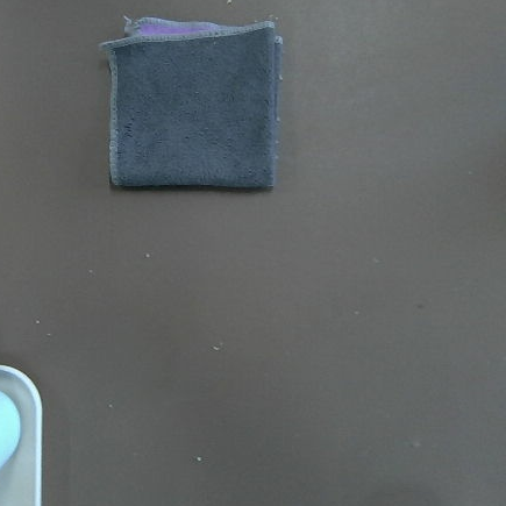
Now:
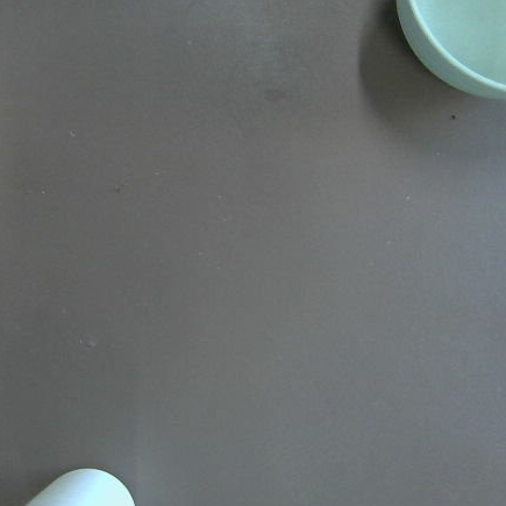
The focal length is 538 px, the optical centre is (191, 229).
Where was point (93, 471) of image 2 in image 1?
out of view
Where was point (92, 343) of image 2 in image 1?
[417, 445]
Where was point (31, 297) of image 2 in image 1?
[358, 406]
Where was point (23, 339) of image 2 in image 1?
[355, 443]
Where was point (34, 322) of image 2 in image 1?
[362, 428]
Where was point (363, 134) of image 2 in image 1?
out of view
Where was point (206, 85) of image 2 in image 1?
[490, 210]
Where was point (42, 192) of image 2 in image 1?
[356, 313]
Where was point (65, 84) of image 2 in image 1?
[365, 218]
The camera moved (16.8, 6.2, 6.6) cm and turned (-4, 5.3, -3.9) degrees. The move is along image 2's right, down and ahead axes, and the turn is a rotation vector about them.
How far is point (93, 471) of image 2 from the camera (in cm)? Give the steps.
Same point in image 1: out of view, so can't triangulate
Depth by eye ≈ 30.8 cm
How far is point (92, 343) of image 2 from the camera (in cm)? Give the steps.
Same point in image 1: (417, 445)
Lens distortion: small
Without the rotation = (417, 445) rotated by (4, -5.3, 3.9) degrees = (343, 409)
Parallax in x = 343 − 92 = 251 px
Pixels from centre = 343 − 191 = 152 px
Depth = (focal length × move right − pixels from centre × move ahead) ÷ parallax = (538 × 16.8 − 152 × 6.6) ÷ 251 = (9038.4 − 1003.2) ÷ 251 = 8035.2 ÷ 251 = 32.0 cm
